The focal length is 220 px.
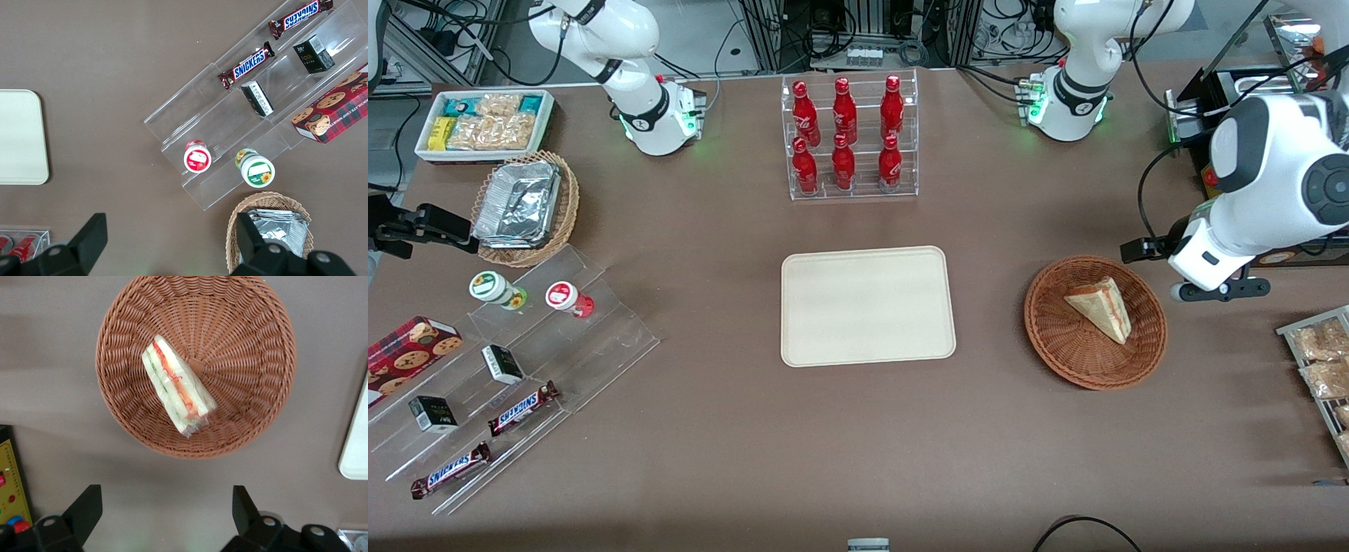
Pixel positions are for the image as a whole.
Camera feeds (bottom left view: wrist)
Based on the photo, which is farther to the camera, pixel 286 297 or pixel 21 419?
pixel 21 419

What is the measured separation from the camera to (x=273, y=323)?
30.8cm

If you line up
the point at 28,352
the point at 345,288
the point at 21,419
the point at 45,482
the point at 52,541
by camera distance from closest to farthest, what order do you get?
the point at 52,541 < the point at 345,288 < the point at 28,352 < the point at 21,419 < the point at 45,482

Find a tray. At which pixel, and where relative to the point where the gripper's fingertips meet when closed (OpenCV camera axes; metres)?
(356,443), offset (0.339, -0.003, 0.259)

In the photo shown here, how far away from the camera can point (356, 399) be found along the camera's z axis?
392mm

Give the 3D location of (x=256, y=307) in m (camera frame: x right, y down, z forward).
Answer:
(0.099, -0.153, 0.310)

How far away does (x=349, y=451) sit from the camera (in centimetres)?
43.0

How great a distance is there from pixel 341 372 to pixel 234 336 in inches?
7.79

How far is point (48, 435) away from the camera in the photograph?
0.435 metres

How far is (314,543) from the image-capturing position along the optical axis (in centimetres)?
8.8

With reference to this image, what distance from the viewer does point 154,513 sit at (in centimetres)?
50.1

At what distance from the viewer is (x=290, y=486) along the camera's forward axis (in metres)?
0.464

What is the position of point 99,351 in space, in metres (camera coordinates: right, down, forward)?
(-0.125, -0.095, 0.322)

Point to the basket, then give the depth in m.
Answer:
(262, 345), 0.348 m

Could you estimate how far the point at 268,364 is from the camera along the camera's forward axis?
1.142 feet

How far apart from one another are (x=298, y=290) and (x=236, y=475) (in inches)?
13.42

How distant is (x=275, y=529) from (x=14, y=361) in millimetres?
465

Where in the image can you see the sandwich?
[178, 384]

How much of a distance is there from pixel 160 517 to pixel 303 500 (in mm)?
316

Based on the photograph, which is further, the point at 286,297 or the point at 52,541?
the point at 286,297
